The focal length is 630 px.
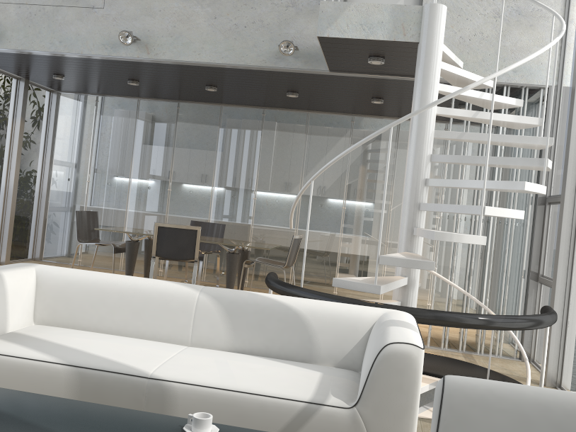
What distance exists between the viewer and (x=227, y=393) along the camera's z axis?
9.90ft

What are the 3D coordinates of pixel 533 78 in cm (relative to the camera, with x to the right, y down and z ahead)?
(240, -134, 616)

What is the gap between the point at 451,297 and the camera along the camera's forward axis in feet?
20.7

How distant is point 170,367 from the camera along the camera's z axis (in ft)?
10.6

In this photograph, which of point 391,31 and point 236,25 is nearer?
point 391,31

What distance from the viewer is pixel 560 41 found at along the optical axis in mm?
6120

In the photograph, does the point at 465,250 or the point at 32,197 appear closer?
the point at 465,250

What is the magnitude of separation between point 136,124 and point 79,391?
7.07 m

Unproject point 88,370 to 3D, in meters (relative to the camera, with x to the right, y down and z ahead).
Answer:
(-0.99, 0.77, 3.12)

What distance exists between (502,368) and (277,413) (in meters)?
3.48

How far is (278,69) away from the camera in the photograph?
6.56 m

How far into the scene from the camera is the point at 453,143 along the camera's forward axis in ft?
22.0

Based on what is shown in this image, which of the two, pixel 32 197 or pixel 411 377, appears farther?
pixel 32 197

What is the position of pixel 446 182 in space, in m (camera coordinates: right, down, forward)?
(1.22, -0.26, 4.88)

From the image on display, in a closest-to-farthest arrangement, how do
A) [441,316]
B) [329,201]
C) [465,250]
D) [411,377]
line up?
[411,377] → [441,316] → [465,250] → [329,201]

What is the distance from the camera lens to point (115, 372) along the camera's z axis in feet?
10.2

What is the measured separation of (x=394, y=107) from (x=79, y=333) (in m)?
5.62

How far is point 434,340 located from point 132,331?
3.87 meters

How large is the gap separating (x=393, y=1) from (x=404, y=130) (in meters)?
2.89

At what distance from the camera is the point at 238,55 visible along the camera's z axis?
6585 millimetres

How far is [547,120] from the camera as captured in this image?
614 centimetres

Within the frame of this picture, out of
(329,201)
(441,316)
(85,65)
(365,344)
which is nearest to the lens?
(365,344)

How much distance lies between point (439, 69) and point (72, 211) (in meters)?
6.69
